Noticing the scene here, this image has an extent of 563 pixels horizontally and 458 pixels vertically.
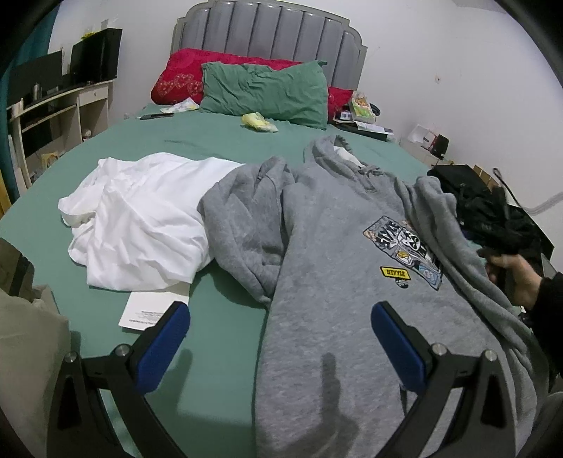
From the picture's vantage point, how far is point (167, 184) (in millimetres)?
231

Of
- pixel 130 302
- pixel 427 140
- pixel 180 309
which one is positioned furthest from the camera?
pixel 427 140

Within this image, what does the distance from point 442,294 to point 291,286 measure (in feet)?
0.74

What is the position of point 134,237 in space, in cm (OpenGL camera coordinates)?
(-14.5, 0.2, -18.5)

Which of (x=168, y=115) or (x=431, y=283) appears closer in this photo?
(x=431, y=283)

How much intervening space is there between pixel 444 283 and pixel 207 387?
0.33 meters

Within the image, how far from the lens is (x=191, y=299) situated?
18.5cm

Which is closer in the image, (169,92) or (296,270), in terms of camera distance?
(296,270)

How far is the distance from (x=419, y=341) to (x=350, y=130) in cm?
115.7

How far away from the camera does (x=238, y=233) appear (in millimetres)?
189

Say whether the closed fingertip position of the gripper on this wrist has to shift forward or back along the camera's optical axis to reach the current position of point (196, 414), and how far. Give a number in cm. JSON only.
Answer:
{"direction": "back", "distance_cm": 2.1}

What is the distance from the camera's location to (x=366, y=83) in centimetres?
137.6

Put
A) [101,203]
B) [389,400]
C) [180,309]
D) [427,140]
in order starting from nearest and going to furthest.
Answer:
[180,309]
[389,400]
[101,203]
[427,140]

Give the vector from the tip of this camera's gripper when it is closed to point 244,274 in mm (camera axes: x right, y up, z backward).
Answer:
(-28, 7, -44)

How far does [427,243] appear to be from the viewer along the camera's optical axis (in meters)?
0.31

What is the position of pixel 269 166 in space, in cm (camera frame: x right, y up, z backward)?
(-1.3, 9.8, -27.9)

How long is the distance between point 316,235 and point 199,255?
118mm

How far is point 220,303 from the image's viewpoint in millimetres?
189

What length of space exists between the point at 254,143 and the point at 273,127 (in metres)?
0.18

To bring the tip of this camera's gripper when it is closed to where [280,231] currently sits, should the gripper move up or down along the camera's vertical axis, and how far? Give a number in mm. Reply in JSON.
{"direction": "up", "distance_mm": 43}

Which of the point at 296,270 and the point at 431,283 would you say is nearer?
the point at 296,270

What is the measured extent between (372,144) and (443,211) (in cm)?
73.1

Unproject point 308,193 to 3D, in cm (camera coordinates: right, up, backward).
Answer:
(3.6, 5.7, -25.8)

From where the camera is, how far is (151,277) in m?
0.18

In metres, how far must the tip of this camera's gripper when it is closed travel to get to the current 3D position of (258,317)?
0.07

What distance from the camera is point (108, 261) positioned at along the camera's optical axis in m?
0.17

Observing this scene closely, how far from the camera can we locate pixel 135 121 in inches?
26.72
